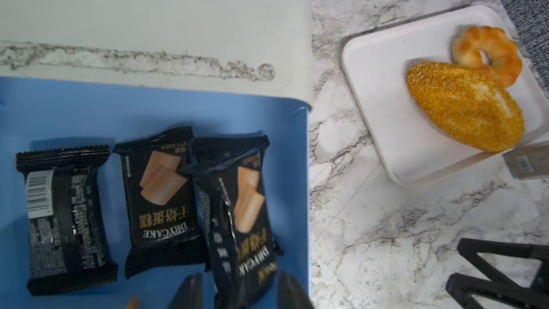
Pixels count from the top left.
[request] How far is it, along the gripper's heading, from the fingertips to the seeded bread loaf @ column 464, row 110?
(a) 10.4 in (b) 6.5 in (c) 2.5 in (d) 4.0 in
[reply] (a) 10.4 in
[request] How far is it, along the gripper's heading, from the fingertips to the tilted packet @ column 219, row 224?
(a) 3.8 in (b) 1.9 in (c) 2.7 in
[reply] (b) 1.9 in
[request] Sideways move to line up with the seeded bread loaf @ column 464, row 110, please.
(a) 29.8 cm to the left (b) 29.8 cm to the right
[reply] (b) 29.8 cm to the right
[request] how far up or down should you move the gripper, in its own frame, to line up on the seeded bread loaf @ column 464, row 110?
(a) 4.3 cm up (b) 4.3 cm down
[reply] (b) 4.3 cm down
